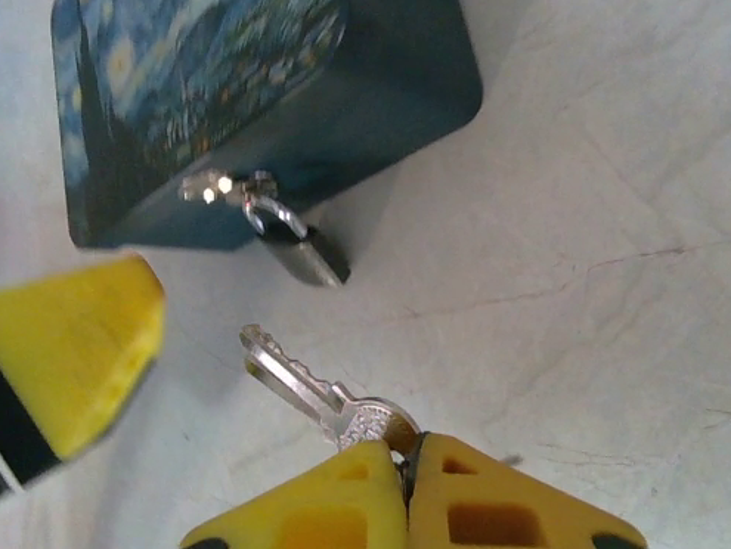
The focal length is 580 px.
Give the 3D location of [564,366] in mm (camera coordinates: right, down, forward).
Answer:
(63, 29, 181)

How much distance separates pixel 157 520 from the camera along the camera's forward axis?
343mm

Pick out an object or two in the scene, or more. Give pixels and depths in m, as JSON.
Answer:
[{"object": "key", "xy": [319, 394], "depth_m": 0.100}, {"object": "painted tin", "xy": [229, 64], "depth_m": 0.179}]

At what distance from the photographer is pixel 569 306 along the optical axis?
0.180 meters

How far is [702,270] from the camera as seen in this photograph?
155mm

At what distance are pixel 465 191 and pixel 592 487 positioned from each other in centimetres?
10.6

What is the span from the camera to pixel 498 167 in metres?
0.199

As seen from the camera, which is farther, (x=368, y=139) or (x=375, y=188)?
(x=375, y=188)

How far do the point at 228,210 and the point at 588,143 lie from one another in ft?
0.462

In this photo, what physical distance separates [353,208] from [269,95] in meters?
0.086

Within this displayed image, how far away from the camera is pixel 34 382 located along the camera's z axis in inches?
6.99

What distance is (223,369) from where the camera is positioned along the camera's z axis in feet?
0.996

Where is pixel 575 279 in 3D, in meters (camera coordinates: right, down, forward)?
(0.066, 0.002, 0.180)

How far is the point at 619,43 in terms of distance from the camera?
0.171m

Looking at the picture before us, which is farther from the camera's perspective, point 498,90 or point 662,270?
point 498,90

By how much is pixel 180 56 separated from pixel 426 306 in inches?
4.85

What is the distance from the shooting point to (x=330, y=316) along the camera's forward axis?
253 mm
